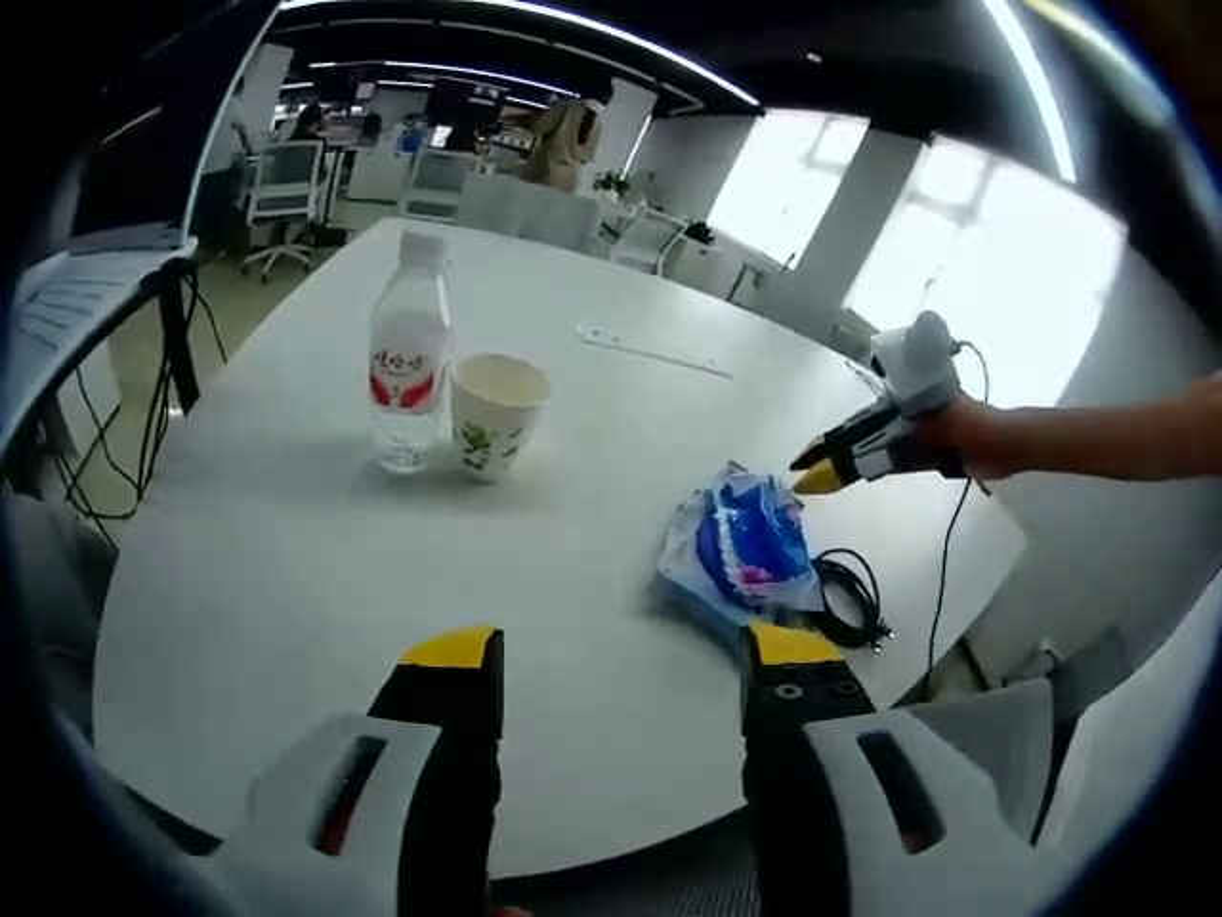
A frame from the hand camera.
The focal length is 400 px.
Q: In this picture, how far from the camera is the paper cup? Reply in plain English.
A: Around 257 mm.
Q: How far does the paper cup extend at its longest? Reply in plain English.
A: It comes to about 94 mm.
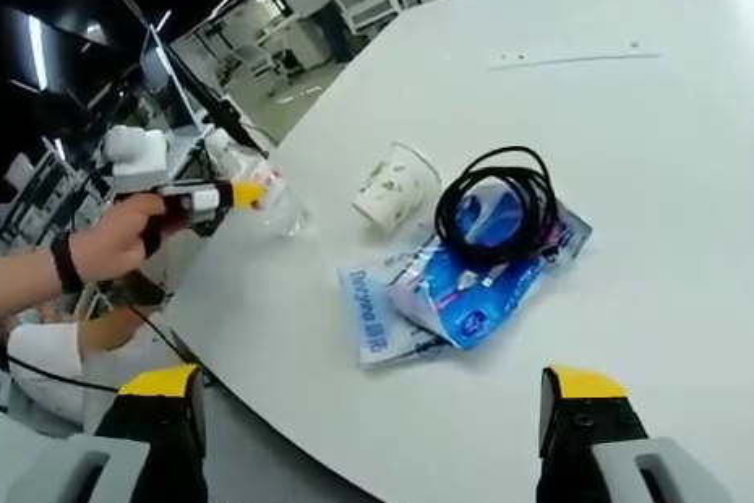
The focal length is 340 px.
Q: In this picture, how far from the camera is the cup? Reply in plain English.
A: Around 341 mm.
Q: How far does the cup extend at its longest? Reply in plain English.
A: It comes to about 88 mm.
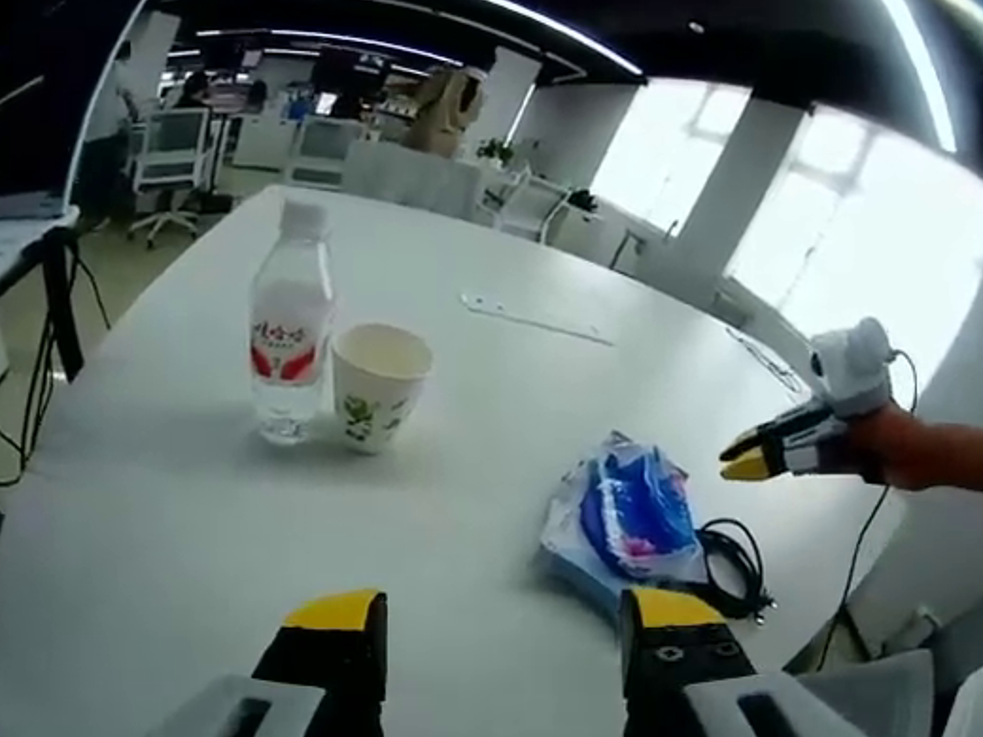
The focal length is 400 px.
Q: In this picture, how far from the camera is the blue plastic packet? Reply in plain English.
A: Around 325 mm.
